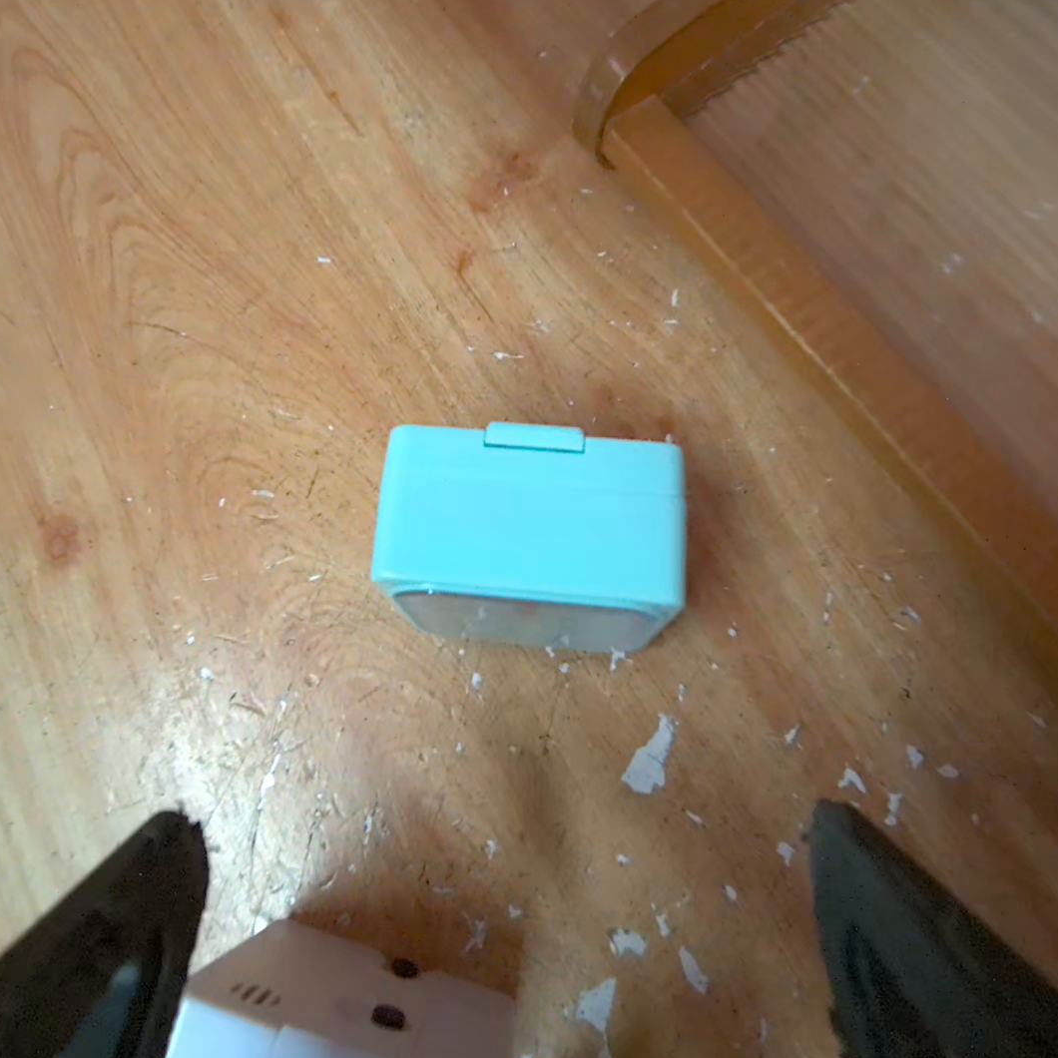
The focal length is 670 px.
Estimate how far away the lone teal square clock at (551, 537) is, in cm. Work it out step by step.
Real size: about 5.9 cm
Edges: (376, 526), (687, 547)
Size in pixels = sqrt((687 - 376)^2 + (547 - 526)^2) = 312 px
Depth = focal length * real size / size in pixels = 670 * 5.9 / 312 = 12.7 cm
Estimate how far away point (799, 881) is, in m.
0.163
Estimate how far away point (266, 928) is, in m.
0.156
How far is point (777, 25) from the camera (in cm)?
21.1
